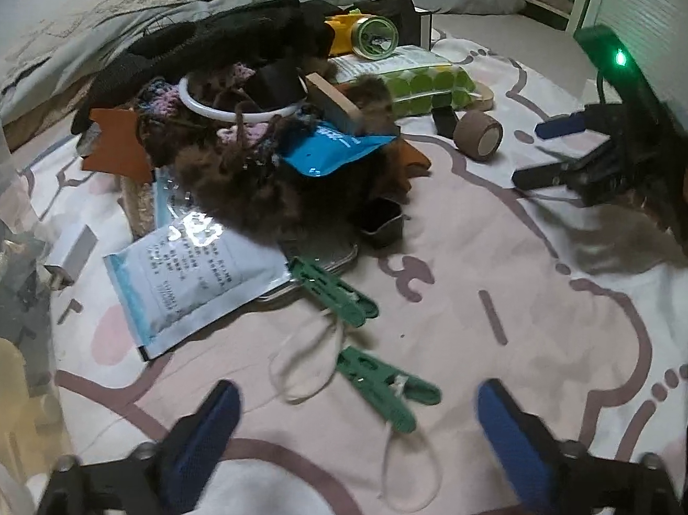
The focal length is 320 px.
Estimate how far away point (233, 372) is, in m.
0.157
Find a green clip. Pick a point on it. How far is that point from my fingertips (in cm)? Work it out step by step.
Where the fingertips would meet: at (356, 379), depth ≈ 13.1 cm
Green clip: at (373, 377), depth ≈ 14.9 cm
Ahead = object depth - fingertip depth = 14.9 - 13.1 = 1.8 cm
Right of the fingertips ≈ 0.8 cm
Down from the fingertips ≈ 0.4 cm
Distance = sqrt(ahead^2 + right^2 + down^2) = sqrt(1.8^2 + 0.8^2 + 0.4^2) = 2.0 cm
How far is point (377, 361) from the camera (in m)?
0.154
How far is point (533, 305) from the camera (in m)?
0.177
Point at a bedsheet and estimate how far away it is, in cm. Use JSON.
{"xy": [585, 308], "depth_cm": 17.6}
